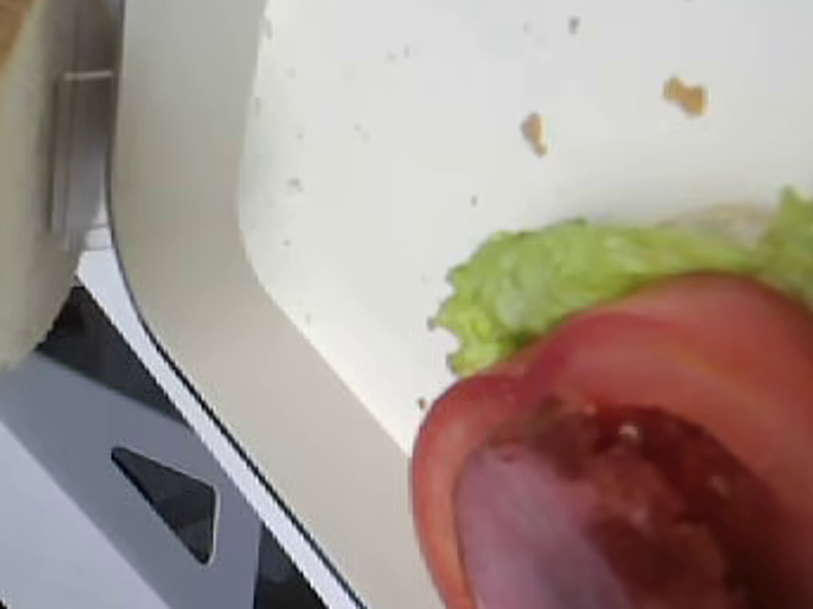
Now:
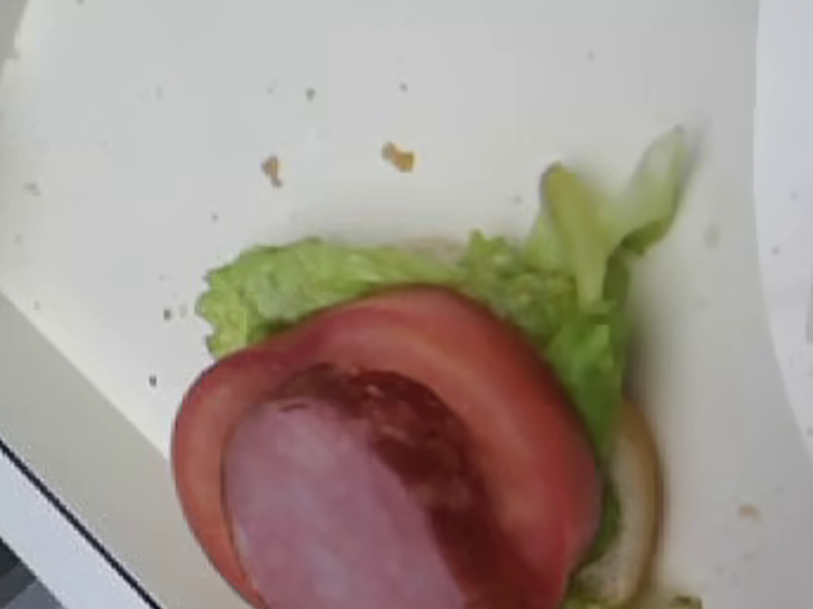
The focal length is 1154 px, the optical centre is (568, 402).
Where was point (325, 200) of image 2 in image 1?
[597, 166]
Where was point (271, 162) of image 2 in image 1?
[532, 122]
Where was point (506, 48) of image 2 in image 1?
out of view
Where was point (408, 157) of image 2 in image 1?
[698, 94]
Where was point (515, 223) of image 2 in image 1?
out of view
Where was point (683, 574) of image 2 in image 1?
out of view
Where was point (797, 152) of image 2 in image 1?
out of view
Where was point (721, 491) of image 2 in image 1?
out of view
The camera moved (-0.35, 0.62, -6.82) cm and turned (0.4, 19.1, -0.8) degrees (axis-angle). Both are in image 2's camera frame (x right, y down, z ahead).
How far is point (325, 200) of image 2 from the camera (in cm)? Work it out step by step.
In image 1: (597, 166)
Lens distortion: small
Without the rotation = (597, 166) rotated by (-0.4, -19.1, 0.8) degrees = (204, 161)
Shift in x = 204 − 325 = -121 px
Pixels from centre = 204 − 568 = -364 px
Depth = (focal length × move right − pixels from centre × move ahead) / shift = (1154 × (-0.35) − (-364) × (-6.82)) / (-121) = (-403.9 − 2482.48) / (-121) = -2886.38 / (-121) = 23.9 cm
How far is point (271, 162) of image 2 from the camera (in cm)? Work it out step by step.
In image 1: (532, 122)
Lens distortion: small
Without the rotation = (532, 122) rotated by (-0.4, -19.1, 0.8) degrees = (132, 108)
Shift in x = 132 − 271 = -139 px
Pixels from centre = 132 − 568 = -436 px
Depth = (focal length × move right − pixels from centre × move ahead) / shift = (1154 × (-0.35) − (-436) × (-6.82)) / (-139) = (-403.9 − 2973.52) / (-139) = -3377.42 / (-139) = 24.3 cm
